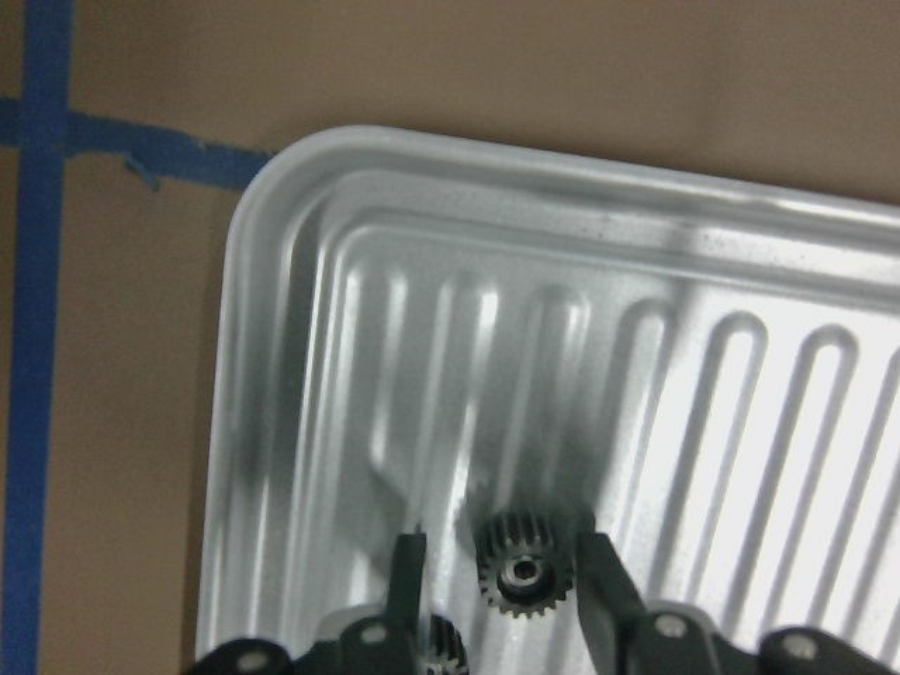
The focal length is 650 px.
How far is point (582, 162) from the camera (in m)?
0.127
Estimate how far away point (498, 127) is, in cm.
13.9
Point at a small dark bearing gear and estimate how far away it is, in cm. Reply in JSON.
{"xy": [523, 568], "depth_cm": 15.0}
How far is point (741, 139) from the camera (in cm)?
13.9
